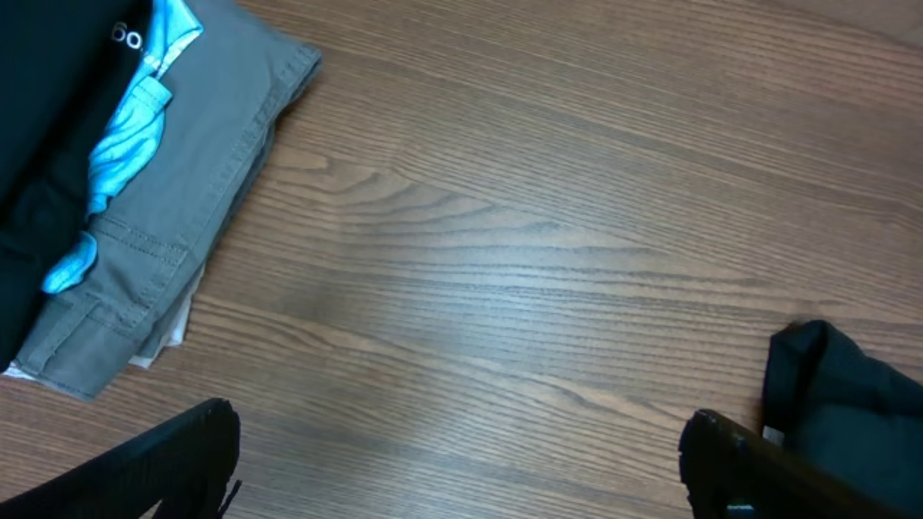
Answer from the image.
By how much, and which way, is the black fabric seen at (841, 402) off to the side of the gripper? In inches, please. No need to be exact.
right: 11 inches
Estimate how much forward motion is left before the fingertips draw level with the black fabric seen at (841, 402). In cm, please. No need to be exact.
20 centimetres
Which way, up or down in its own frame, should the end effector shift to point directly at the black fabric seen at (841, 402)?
down
